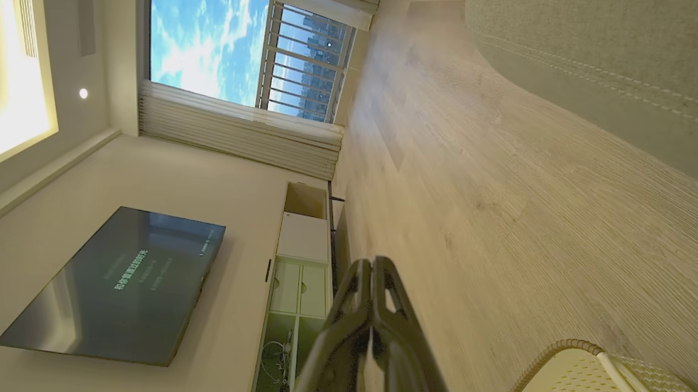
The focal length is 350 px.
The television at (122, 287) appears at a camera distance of 1.98 meters.
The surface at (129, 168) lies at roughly 3.26 meters from the camera.
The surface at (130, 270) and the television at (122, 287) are 0.15 meters apart.
